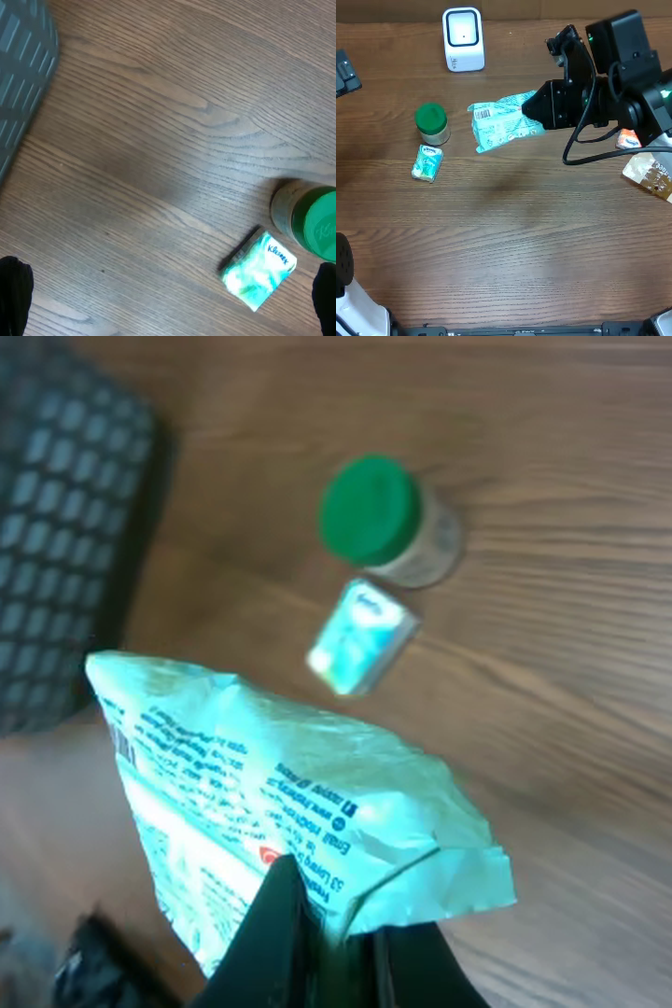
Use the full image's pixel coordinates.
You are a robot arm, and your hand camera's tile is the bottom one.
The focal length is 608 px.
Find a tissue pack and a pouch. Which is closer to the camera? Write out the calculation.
Tissue pack: at (365, 639), depth ≈ 42.2 cm
Pouch: at (291, 805), depth ≈ 9.0 cm
Comparison: 9.0 < 42.2
Answer: pouch
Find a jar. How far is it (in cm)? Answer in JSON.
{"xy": [383, 521], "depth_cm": 36.1}
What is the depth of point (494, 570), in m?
0.41
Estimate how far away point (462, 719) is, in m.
0.41
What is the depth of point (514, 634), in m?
0.40
